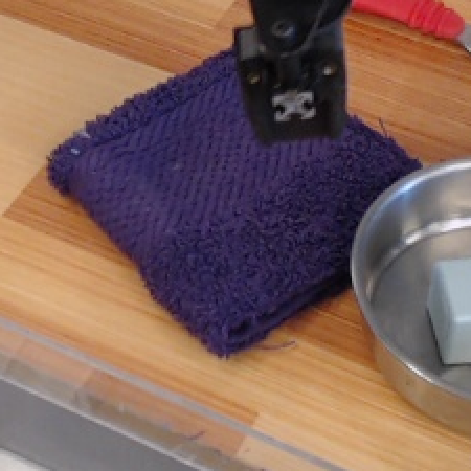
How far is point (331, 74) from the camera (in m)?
0.334
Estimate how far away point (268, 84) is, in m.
0.336
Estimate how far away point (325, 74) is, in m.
0.333
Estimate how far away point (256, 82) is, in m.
0.335
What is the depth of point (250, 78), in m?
0.333
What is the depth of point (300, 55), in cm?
32.7
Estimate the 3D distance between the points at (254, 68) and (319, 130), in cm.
4.6
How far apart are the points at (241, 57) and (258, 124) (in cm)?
3.2
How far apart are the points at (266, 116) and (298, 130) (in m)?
0.018
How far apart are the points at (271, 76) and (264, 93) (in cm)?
0.7
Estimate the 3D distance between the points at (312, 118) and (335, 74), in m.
0.032
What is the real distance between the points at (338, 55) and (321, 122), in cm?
4.2
